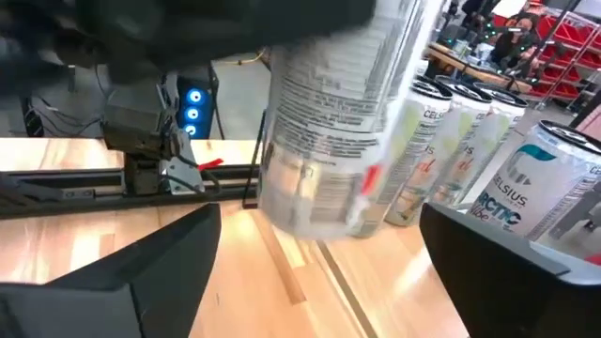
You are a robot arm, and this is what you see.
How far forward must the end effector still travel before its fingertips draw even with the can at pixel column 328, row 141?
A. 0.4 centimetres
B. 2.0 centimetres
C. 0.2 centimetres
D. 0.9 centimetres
B.
